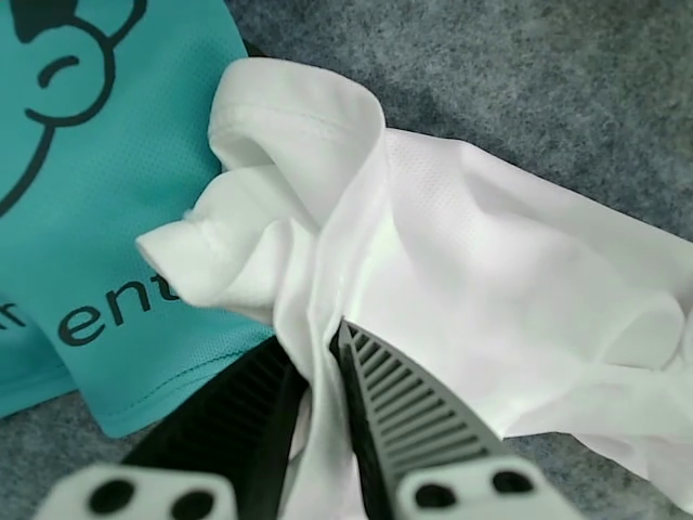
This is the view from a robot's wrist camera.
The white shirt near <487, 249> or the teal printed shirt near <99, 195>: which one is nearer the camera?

the teal printed shirt

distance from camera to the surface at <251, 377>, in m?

That's 0.105 m.

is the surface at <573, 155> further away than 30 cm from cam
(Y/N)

N

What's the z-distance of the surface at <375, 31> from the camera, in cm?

It's about 15.9 cm away.

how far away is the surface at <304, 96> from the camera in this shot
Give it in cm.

The surface at <304, 96> sits about 13.4 cm away.

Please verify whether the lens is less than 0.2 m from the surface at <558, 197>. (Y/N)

Y

